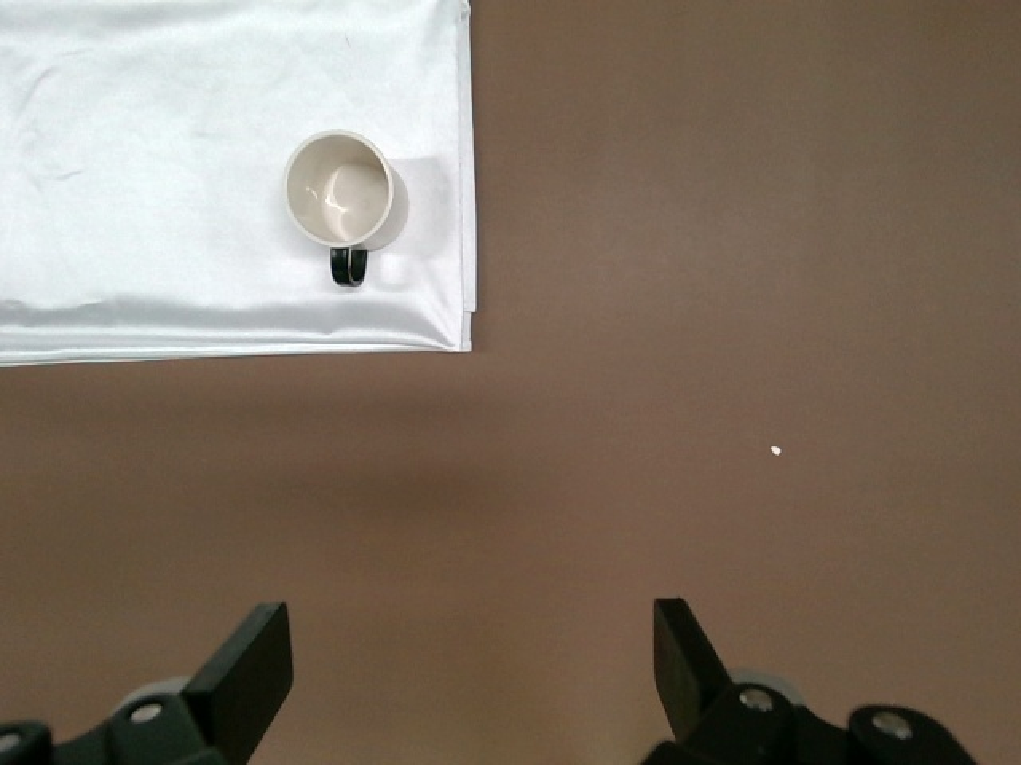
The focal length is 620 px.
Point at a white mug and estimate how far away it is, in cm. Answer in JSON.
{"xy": [345, 192], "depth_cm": 59.4}
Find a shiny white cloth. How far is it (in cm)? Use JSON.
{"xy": [153, 115], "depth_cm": 59.3}
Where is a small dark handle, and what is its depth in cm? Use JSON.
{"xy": [348, 262], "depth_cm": 56.1}
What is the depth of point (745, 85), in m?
0.568
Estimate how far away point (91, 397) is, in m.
0.629
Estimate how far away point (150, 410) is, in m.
0.628
